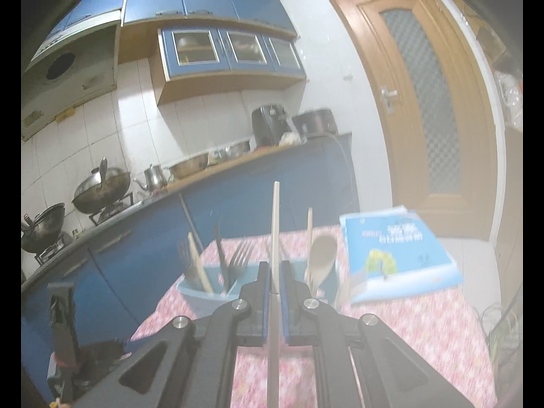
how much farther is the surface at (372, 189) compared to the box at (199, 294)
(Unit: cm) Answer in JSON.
{"estimate_cm": 116.2}
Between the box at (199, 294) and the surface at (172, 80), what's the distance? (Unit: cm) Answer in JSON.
{"estimate_cm": 97.7}
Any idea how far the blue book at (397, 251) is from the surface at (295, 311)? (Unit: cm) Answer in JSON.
{"estimate_cm": 31.1}
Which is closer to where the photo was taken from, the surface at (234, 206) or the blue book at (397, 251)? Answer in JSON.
{"estimate": "blue book at (397, 251)"}
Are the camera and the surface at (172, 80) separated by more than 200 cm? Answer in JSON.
{"estimate": false}
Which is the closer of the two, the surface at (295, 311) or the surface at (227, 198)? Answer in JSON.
{"estimate": "surface at (295, 311)"}
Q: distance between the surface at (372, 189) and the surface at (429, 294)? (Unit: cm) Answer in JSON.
{"estimate_cm": 133.1}
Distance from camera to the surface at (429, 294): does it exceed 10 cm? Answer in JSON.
{"estimate": true}
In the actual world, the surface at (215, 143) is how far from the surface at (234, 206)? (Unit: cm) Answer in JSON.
{"estimate_cm": 65.3}
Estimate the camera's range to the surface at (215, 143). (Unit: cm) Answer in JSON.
{"estimate_cm": 116.7}
